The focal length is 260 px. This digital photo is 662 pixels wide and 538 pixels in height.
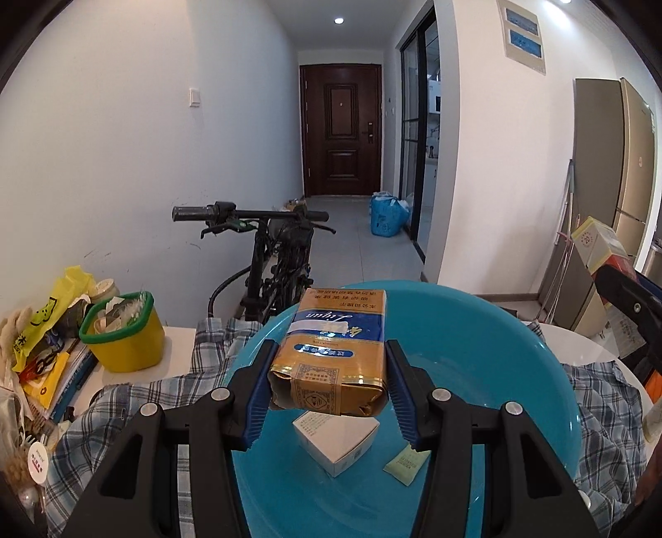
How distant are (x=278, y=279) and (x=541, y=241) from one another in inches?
68.30

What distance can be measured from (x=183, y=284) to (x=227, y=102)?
1049 millimetres

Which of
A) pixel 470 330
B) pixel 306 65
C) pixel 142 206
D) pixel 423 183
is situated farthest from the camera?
pixel 306 65

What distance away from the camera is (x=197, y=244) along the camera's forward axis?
1.035m

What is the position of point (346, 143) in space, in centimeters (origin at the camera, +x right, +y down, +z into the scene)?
(23.9, -207.3, 349.5)

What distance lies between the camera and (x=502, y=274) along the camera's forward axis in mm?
1487

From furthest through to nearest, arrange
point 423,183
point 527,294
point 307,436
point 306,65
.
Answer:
point 306,65, point 423,183, point 527,294, point 307,436

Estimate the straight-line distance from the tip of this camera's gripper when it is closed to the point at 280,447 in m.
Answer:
0.154

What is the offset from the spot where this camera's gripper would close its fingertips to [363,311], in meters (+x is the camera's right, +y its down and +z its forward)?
(0.017, -0.018, 0.004)

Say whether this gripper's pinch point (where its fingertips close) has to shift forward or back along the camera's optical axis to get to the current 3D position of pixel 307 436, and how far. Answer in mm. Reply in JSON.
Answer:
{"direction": "forward", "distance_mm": 59}

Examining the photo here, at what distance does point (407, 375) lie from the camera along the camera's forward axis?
0.089 metres

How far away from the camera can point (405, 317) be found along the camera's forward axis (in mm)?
317

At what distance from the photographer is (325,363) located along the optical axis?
0.099 meters

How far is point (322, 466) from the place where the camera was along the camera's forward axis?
0.204 meters

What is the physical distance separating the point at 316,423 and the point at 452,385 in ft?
0.619

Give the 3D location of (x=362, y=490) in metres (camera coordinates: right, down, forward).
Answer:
(0.031, 0.209, 0.187)

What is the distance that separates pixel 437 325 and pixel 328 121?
387.8 cm

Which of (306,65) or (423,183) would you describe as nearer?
(423,183)

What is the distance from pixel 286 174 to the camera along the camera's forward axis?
268.7 cm

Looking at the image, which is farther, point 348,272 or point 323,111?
point 323,111

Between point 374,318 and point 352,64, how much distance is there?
4.181 m

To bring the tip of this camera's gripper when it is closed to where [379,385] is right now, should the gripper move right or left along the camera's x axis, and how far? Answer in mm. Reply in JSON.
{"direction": "right", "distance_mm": 19}

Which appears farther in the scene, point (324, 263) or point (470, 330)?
point (324, 263)

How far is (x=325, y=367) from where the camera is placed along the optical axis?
3.80 inches

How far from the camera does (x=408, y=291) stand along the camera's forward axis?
12.36 inches

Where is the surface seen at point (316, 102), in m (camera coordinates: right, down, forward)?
(-0.212, -2.657, 3.157)

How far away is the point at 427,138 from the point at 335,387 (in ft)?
7.880
